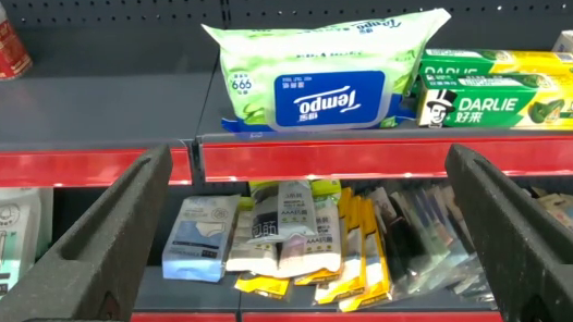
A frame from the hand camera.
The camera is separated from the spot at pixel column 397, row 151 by 34.7cm.
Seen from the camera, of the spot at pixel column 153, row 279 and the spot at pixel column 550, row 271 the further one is the spot at pixel column 153, row 279.
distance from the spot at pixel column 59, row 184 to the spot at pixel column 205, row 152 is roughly 16.4cm
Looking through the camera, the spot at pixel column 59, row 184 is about 37.1cm away.
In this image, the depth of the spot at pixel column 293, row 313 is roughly 66.5cm.
